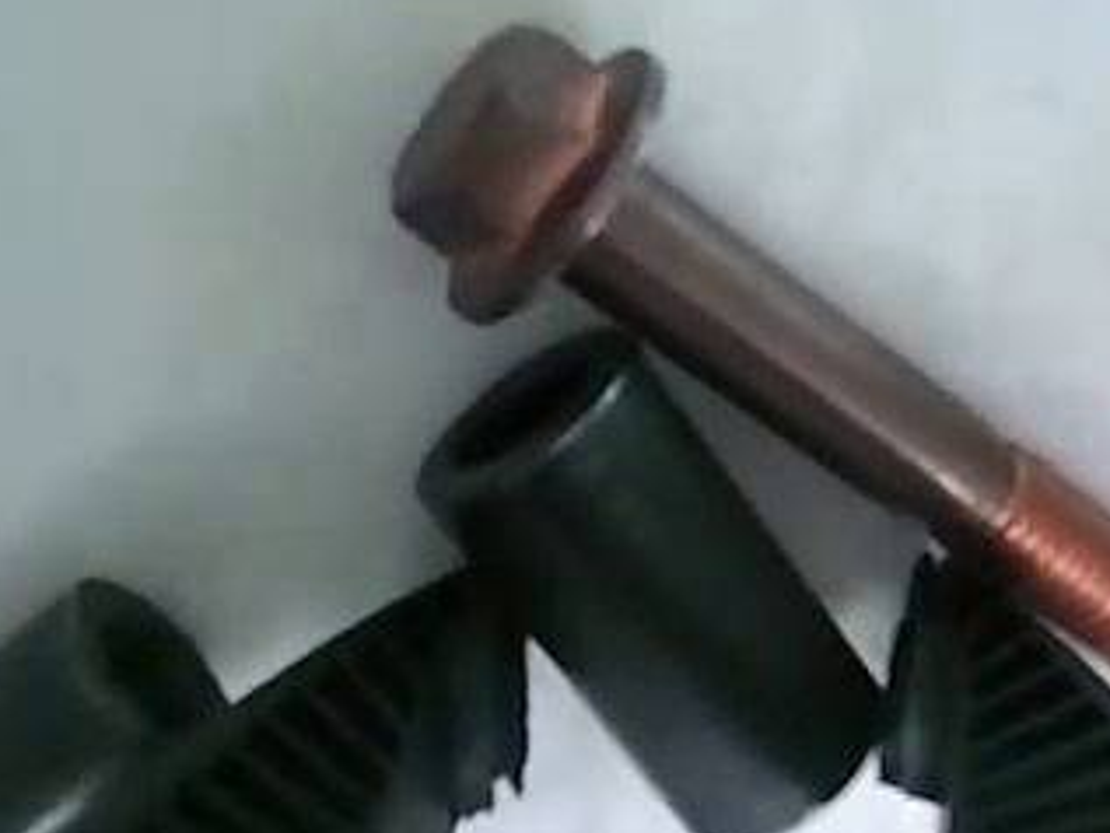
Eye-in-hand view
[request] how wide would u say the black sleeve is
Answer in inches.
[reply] 0.7
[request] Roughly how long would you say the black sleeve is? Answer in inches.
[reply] 1.5
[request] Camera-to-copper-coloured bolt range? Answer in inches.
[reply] 4.4
